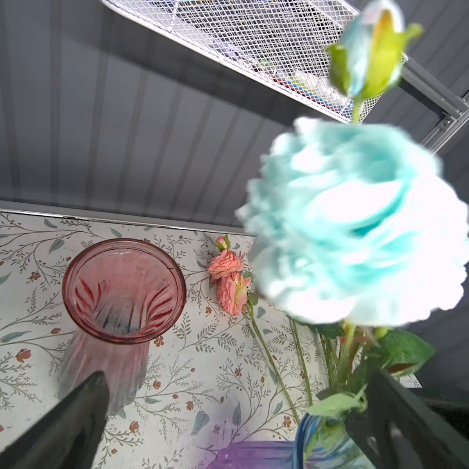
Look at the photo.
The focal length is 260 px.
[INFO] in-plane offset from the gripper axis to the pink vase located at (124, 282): 4 inches to the left; 3 inches down
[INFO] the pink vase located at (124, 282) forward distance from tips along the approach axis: 6 inches
